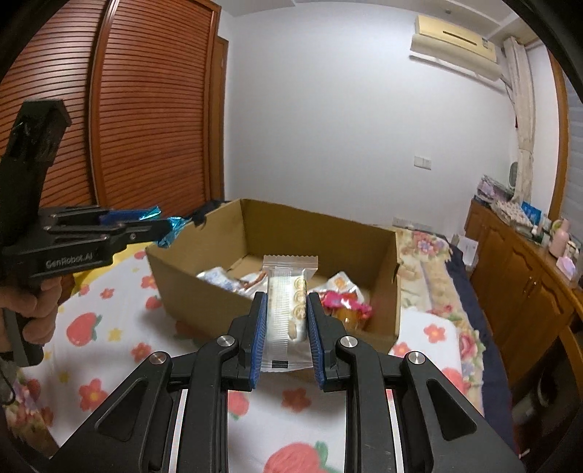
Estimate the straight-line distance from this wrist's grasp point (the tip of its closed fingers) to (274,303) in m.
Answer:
0.02

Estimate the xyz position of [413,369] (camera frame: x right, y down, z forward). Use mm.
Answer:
(42, 42, 56)

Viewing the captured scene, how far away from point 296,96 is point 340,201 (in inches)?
42.09

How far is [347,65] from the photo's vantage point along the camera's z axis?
1.45 m

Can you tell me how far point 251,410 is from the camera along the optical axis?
195 millimetres

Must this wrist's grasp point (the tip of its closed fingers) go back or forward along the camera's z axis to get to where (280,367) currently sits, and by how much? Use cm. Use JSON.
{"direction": "back", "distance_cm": 2.6}

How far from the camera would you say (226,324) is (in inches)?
9.26

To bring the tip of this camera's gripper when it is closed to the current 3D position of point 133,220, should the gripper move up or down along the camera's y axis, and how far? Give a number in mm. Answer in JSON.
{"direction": "up", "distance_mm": 52}

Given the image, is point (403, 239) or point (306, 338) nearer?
point (306, 338)

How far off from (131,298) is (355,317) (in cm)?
37.5

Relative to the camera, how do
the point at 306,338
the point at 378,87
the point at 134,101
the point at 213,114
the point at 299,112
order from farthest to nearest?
1. the point at 299,112
2. the point at 378,87
3. the point at 213,114
4. the point at 134,101
5. the point at 306,338

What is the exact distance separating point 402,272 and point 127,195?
123.2 centimetres

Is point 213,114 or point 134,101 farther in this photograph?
point 213,114

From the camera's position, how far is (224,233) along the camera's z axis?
40.2 cm

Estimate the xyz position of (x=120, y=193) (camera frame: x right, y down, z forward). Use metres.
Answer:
(-0.659, -0.190, 0.706)

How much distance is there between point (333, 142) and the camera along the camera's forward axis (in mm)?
1820

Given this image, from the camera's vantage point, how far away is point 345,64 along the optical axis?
1448 millimetres

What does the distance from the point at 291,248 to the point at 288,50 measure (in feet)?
6.85

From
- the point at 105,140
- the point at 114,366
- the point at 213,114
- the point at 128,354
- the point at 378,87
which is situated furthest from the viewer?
the point at 378,87

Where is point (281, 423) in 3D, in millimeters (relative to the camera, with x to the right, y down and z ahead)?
(-5, 197, 183)

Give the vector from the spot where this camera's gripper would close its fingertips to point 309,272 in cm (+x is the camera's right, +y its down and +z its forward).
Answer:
(1.4, -1.6, 1.3)

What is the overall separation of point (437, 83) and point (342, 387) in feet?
7.31

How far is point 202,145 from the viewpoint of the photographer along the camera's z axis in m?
1.13

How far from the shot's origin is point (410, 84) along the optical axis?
1.33m

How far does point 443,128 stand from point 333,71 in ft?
3.51

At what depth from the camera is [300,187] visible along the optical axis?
211.5 centimetres

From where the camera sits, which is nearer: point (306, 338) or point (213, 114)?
point (306, 338)
